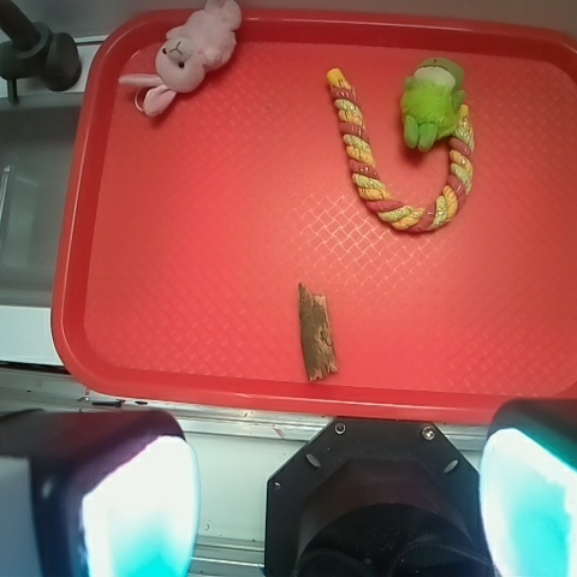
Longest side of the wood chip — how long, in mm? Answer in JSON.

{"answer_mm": 61}

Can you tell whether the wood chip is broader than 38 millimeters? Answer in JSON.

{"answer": false}

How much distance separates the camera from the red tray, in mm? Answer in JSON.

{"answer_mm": 291}

